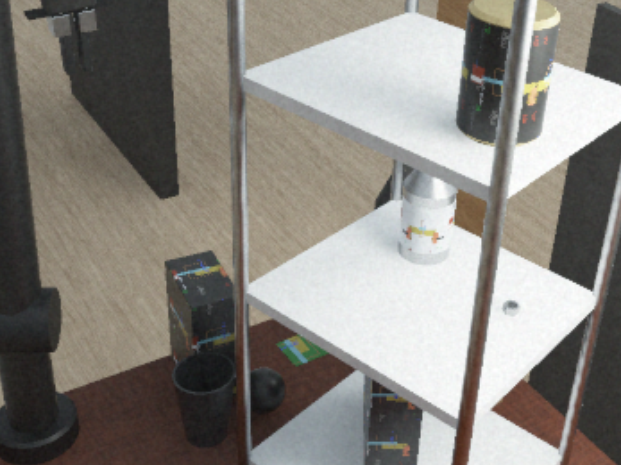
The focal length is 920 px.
depth order the surface at (x=68, y=338) vs the can near (x=491, y=61) - farther: The surface at (x=68, y=338)
nearer item, the surface at (x=462, y=222) vs the surface at (x=446, y=435): The surface at (x=446, y=435)
depth of the cup near (x=204, y=406): 109.5 centimetres
nearer of the surface at (x=263, y=265) and the box near (x=199, y=306): The box near (x=199, y=306)
spatial distance the cup near (x=204, y=406) to the box near (x=199, y=306): 11.3 centimetres
distance camera to the ball near (x=265, y=390): 115.2 centimetres
depth to the surface at (x=480, y=456): 110.4 centimetres
